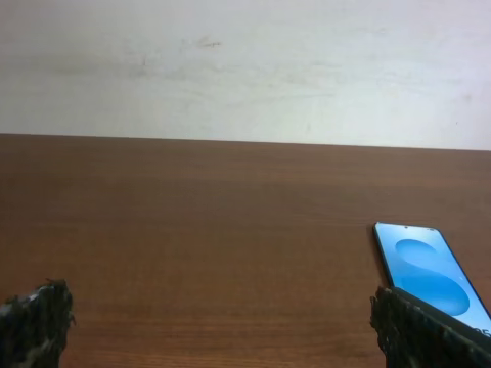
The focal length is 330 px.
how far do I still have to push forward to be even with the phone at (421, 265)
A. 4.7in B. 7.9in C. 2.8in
B
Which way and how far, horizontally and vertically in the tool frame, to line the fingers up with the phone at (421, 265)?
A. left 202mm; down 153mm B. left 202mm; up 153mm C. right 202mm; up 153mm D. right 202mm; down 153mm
D
